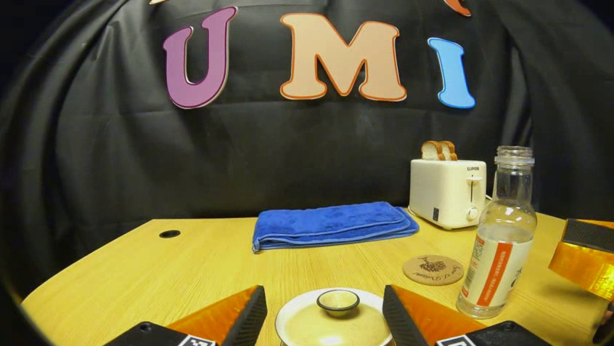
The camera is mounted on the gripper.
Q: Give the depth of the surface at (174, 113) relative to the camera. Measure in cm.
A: 55.9 cm or so.
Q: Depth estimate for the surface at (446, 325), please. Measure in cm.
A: That's 7.1 cm.
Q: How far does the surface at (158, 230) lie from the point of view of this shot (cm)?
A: Looks like 48.7 cm.
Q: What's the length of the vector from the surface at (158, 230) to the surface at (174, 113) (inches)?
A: Around 14.1 in.
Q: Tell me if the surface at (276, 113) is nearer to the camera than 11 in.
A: nope
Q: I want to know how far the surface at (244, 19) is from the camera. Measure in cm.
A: Close to 52.5 cm.
